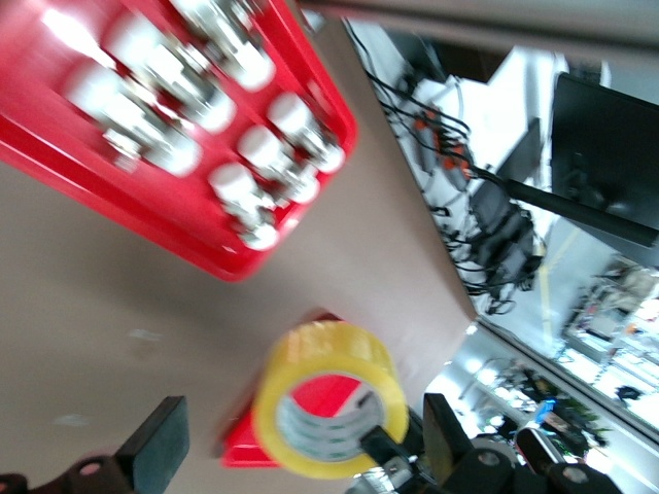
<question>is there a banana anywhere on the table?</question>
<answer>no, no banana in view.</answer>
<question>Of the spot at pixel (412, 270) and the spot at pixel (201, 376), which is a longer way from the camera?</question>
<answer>The spot at pixel (412, 270).</answer>
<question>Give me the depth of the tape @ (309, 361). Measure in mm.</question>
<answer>301 mm.</answer>
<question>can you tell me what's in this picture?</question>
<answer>a tilted view of a table with a red tray of white and metal fittings, a roll of yellow tape sitting over something red, dark gripper fingers at the bottom, and a cluttered room with cables and a monitor on the right.</answer>
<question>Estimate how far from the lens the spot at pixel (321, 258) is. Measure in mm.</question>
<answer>638 mm.</answer>
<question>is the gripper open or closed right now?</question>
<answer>the gripper is open, with its fingers spread apart.</answer>
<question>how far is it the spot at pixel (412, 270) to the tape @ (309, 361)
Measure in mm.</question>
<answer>588 mm.</answer>
